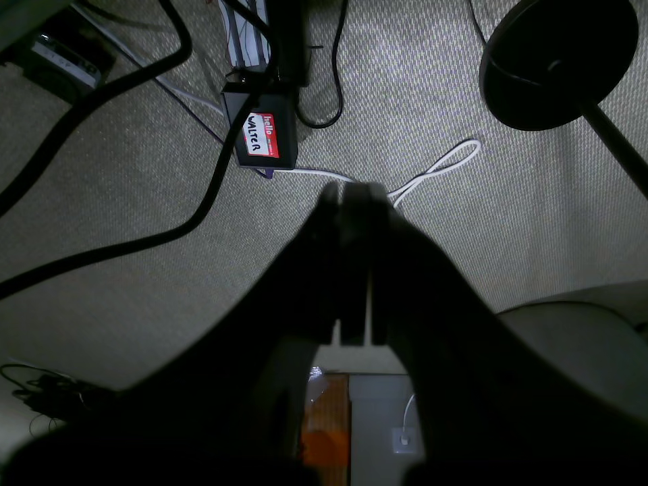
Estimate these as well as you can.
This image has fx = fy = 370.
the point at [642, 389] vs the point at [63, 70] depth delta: 26.8 centimeters
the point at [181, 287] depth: 101.0 centimeters
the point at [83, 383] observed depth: 153.2 centimeters
